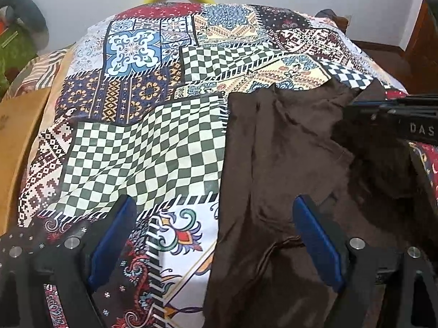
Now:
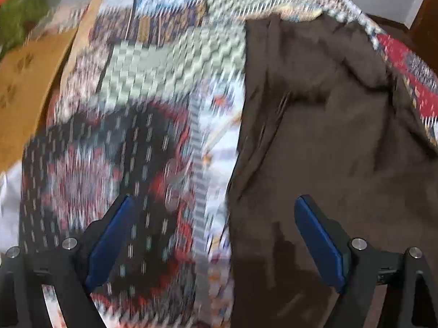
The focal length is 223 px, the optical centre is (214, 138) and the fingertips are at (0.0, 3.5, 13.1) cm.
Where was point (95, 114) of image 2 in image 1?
[54, 222]
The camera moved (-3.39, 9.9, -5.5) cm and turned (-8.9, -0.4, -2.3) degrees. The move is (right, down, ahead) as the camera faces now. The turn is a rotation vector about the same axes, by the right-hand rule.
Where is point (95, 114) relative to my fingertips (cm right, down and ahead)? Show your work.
Same point in image 1: (54, 222)
Lens distortion: too large to triangulate
Estimated depth ~ 27.0 cm
Right of the camera ~ -16.0 cm
Down from the camera ~ -3.2 cm
From the fingertips = (right, down, depth) - fingertips = (-16.0, -3.2, 27.0) - (0.0, 3.5, 13.1) = (-16.0, -6.7, 13.9) cm
Would the fingertips close on that exact spot? no
